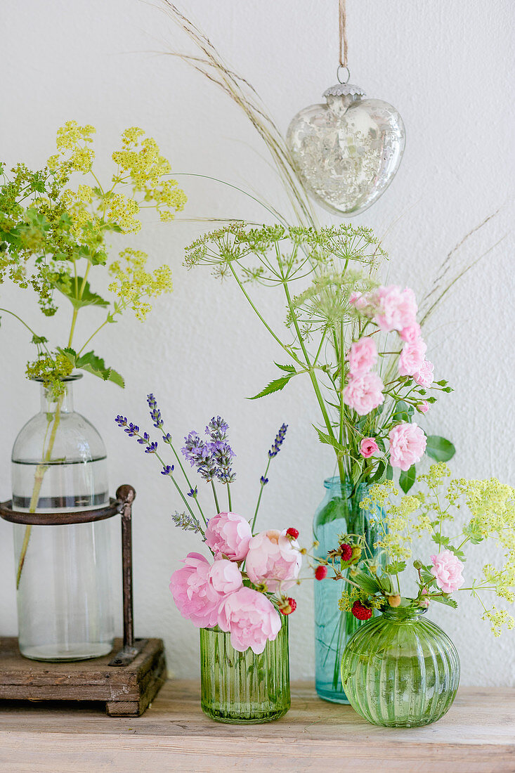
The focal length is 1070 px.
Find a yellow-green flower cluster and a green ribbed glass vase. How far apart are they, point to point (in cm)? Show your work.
Yellow-green flower cluster: at (138, 281), depth ≈ 94.8 cm
Green ribbed glass vase: at (400, 670), depth ≈ 87.6 cm
Difference in the image plane ≈ 39.4 cm
Depth difference = 94.8 - 87.6 = 7.2 cm
Distance = sqrt(difference in the image plane^2 + depth difference^2) = sqrt(39.4^2 + 7.2^2) = 40.1 cm
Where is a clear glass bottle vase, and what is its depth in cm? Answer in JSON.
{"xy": [62, 549], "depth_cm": 98.2}
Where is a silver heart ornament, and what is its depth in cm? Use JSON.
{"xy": [346, 148], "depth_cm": 93.2}
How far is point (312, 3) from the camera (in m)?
1.017
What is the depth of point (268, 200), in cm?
102.5
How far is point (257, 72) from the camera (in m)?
1.024
